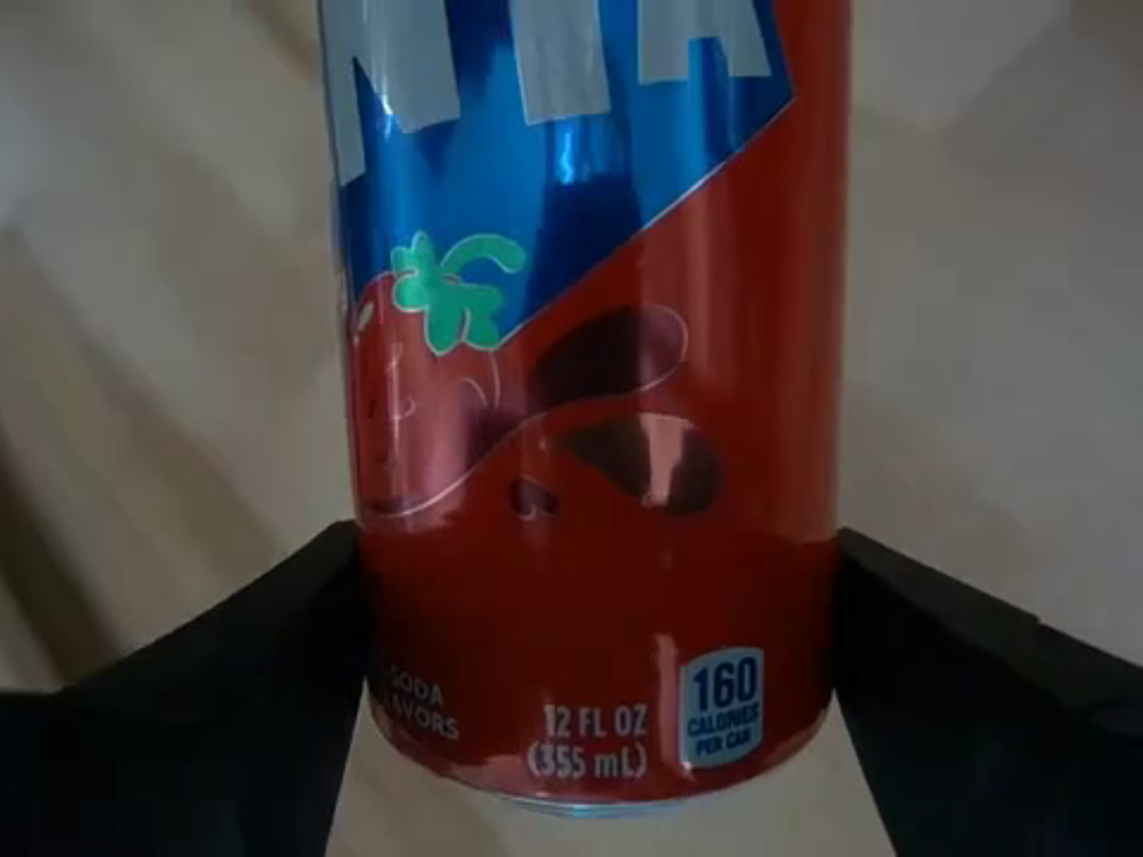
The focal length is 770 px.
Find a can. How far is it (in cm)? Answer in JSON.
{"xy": [591, 144], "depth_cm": 7.3}
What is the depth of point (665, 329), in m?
0.077
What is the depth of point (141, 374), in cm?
27.2
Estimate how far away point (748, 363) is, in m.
0.079
